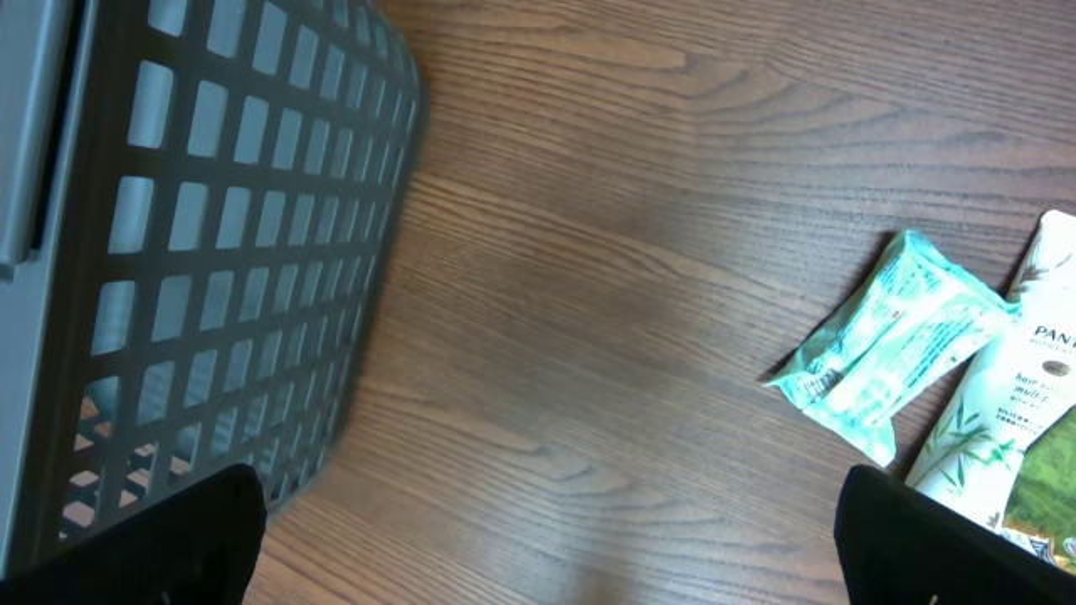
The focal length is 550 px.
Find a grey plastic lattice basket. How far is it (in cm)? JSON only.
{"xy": [192, 266], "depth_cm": 21.0}
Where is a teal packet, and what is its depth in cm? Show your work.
Pixel: (925, 313)
Edge pixels: (825, 427), (962, 269)
Span in pixels = sqrt((962 - 825)**2 + (427 - 269)**2) = 209 px
Real span ~ 11.7 cm
Depth = focal length * real span / span in pixels = 550 * 11.7 / 209 = 30.8 cm
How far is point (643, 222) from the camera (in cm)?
36.5
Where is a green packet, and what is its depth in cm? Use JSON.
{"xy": [1039, 511], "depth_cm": 30.4}
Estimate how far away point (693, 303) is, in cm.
36.3
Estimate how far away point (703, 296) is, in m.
0.361
